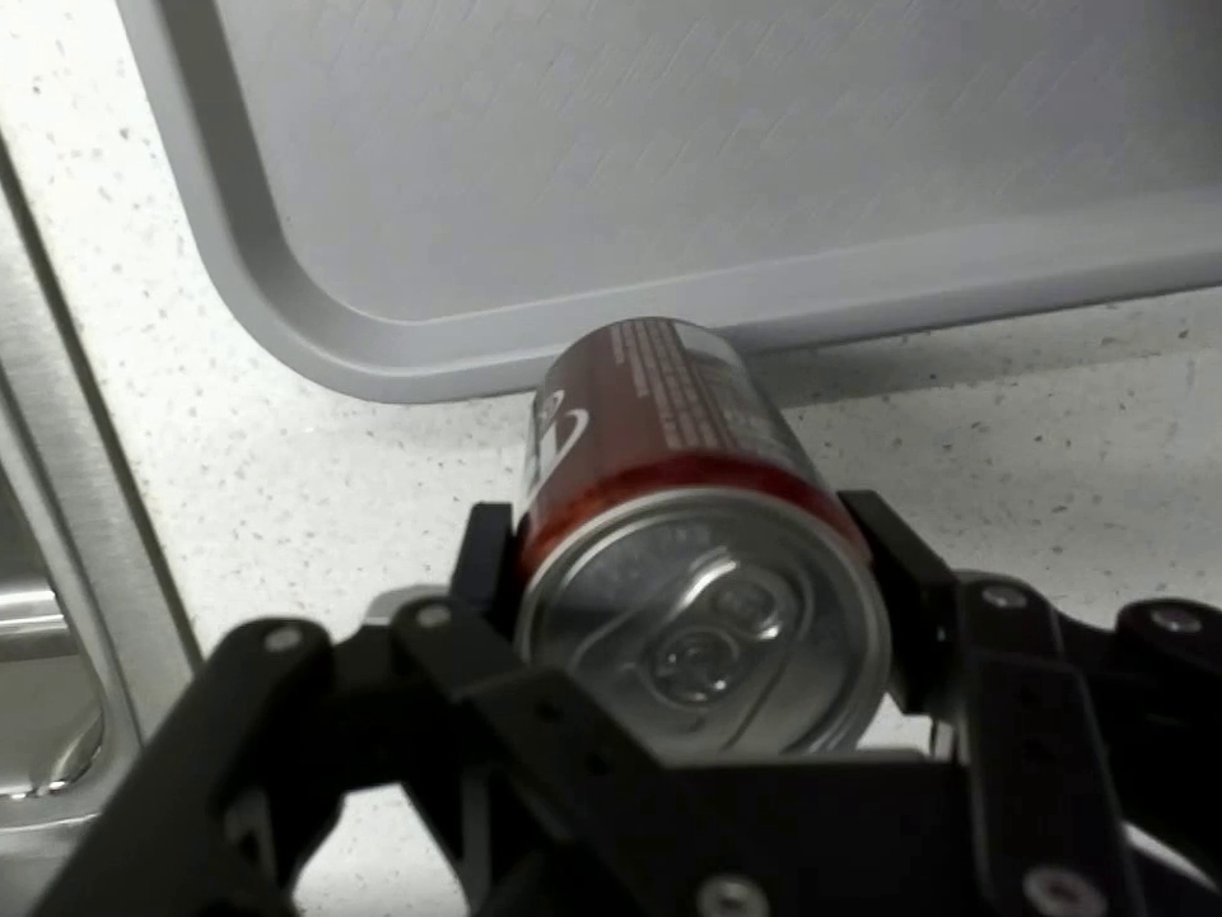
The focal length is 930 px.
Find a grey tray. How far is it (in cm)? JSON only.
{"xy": [489, 173], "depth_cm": 25.6}
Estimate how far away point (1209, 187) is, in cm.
23.6
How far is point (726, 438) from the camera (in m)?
0.142
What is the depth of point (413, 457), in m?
0.298
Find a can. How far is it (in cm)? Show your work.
Location: (704, 613)
Opposite edges: (521, 540), (863, 540)
Span in pixels = 863 - 521 = 342 px
Physical span ≈ 5.0 cm
Depth = focal length × physical span / span in pixels = 930 × 5.0 / 342 = 13.6 cm
